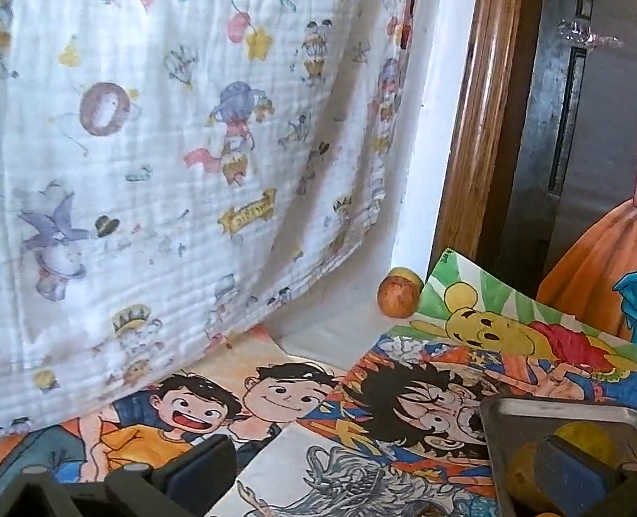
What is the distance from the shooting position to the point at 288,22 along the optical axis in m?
0.387

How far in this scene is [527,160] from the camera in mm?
882

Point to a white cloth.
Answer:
[117,153]

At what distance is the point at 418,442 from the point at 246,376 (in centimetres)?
18.3

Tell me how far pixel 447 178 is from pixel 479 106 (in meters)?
0.134

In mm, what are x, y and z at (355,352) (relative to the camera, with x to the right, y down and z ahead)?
(44, 114, 556)

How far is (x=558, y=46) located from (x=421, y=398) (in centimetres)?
80.0

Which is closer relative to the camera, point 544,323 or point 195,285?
point 195,285

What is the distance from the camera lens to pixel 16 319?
0.815 feet

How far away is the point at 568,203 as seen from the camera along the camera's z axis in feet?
2.824

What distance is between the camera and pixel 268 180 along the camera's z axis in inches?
16.66

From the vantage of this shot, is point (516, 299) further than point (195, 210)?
Yes

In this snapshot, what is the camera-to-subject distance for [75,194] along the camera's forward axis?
0.271 m

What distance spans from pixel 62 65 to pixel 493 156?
2.110ft

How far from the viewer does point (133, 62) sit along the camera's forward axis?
10.82 inches

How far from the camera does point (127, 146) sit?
292 mm

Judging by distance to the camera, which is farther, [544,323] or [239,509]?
[544,323]

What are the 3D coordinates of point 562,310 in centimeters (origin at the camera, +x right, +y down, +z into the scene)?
(51.8, 10.0, 89.5)
